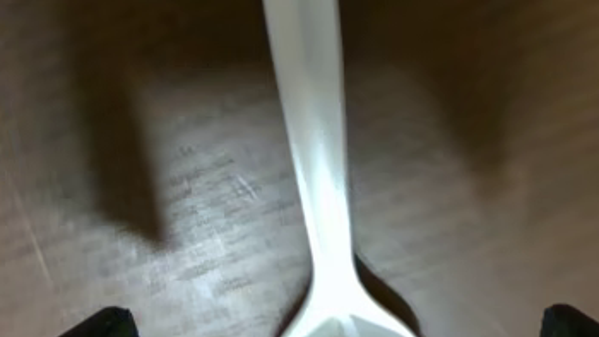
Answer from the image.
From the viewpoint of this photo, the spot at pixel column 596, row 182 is 11.0 cm away.
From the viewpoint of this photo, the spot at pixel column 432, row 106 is 10.3 cm away.
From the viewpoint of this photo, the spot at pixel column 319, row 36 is 9.6 cm away.
